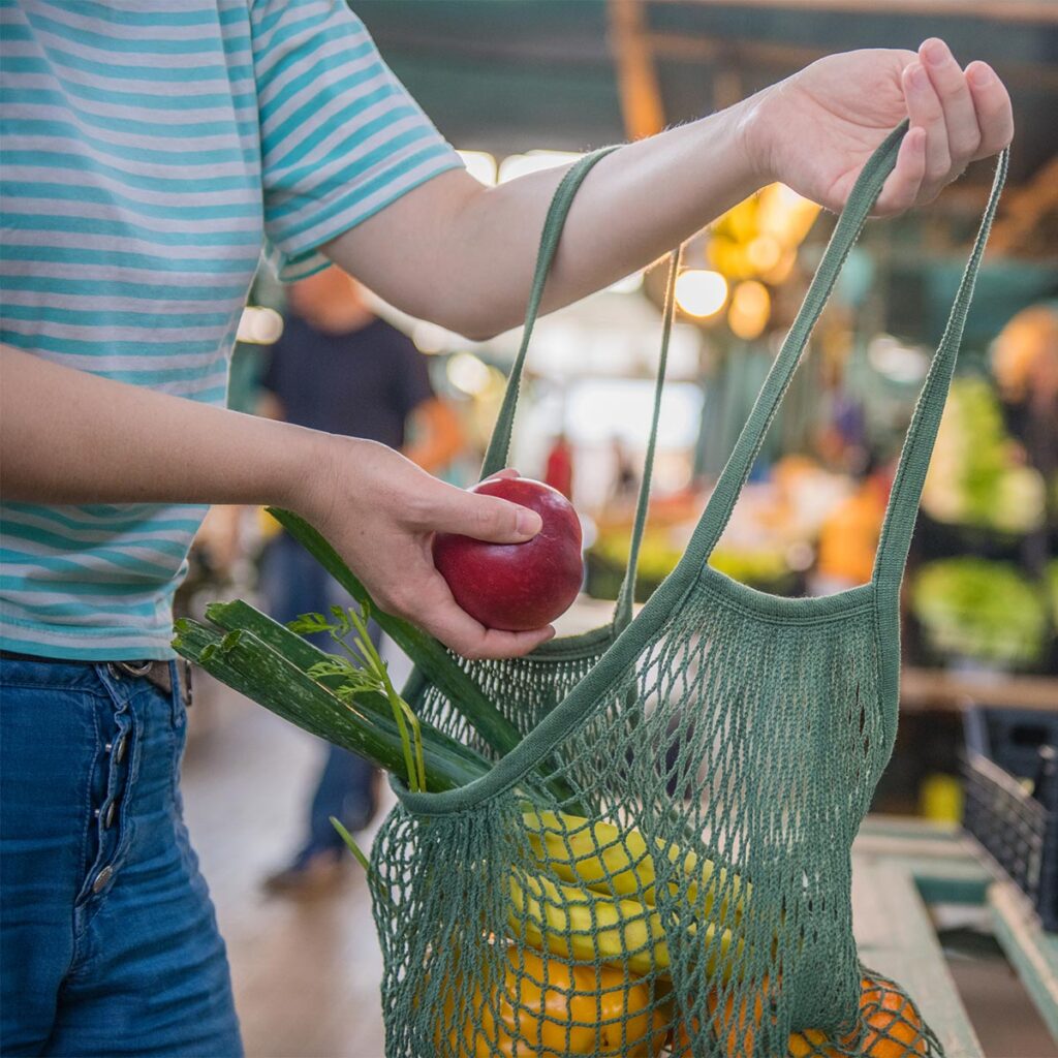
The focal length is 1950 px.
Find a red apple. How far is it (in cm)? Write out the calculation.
Location: (517, 566)
Opposite edges: (471, 616), (568, 500)
Size in pixels = √((568 − 471)² + (616 − 500)²) = 151 px
Actual size ≈ 7.9 cm
Distance from the camera = focal length × actual size ÷ size in pixels = 1950 × 7.9 ÷ 151 = 102.0 cm
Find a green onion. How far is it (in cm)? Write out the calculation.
Location: (319, 702)
Opposite edges: (177, 625), (472, 781)
Size in pixels = √((472 − 177)² + (781 − 625)²) = 334 px
Actual size ≈ 16.6 cm
Distance from the camera = focal length × actual size ÷ size in pixels = 1950 × 16.6 ÷ 334 = 96.9 cm
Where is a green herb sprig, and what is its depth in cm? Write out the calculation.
Location: (364, 677)
Opposite edges: (321, 614), (426, 787)
Size in pixels = √((426 − 321)² + (787 − 614)²) = 202 px
Actual size ≈ 10.6 cm
Distance from the camera = focal length × actual size ÷ size in pixels = 1950 × 10.6 ÷ 202 = 102.3 cm
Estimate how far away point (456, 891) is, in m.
0.938
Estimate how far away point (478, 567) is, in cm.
100.2
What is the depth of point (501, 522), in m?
0.983
